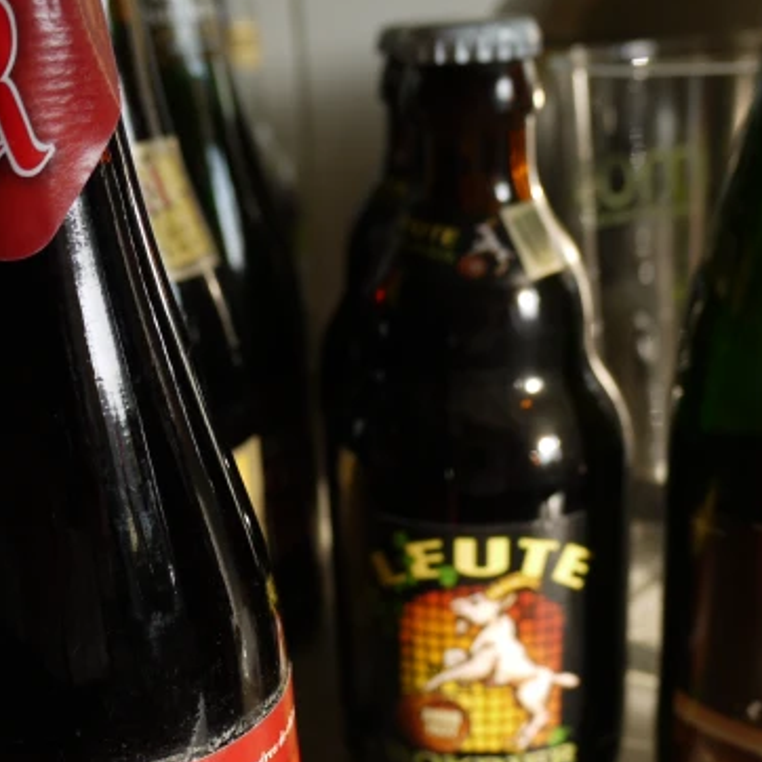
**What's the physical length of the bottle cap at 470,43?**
3.3 centimeters end to end.

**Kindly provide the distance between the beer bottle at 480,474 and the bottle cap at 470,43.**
My estimate is 9.4 centimeters.

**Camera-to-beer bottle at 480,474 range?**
It's 42.0 centimeters away.

